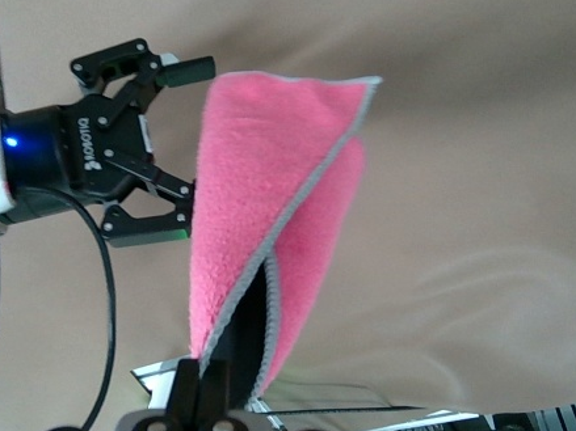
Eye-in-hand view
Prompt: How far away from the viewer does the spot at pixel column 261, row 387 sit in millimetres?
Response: 178

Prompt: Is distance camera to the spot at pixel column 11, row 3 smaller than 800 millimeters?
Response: yep

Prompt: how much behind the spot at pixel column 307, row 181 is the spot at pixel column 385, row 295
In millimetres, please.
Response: 524

